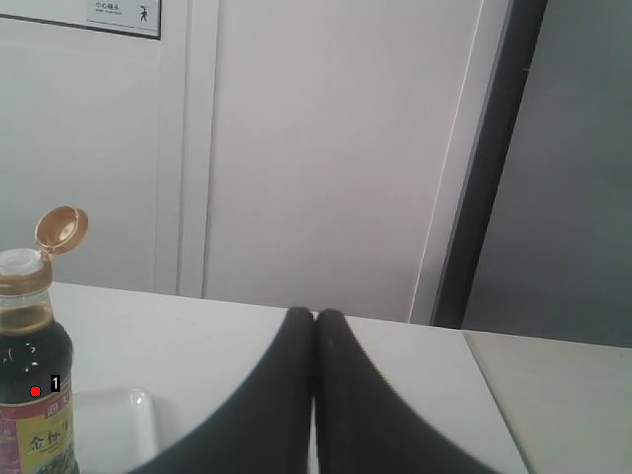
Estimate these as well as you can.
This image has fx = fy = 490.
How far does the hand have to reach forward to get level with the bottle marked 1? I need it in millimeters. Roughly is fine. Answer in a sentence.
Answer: It's 197mm.
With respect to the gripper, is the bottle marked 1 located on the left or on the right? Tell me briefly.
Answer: My answer: left.
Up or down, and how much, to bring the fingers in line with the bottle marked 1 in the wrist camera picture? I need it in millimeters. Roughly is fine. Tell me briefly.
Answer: Approximately 177mm down.
